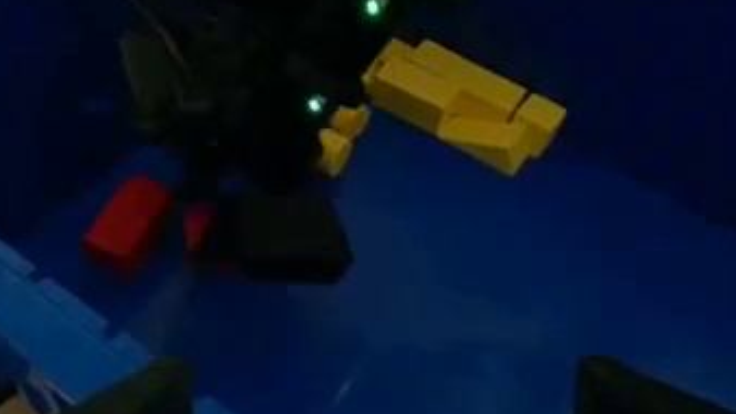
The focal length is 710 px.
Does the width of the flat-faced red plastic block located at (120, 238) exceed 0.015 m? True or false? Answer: true
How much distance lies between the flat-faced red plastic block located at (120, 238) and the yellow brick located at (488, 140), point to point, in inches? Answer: 10.6 in
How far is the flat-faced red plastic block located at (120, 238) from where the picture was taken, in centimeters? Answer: 43.0 cm
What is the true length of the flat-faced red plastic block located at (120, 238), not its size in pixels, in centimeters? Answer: 6.3 cm
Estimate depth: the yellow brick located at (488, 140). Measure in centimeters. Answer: 51.6 cm
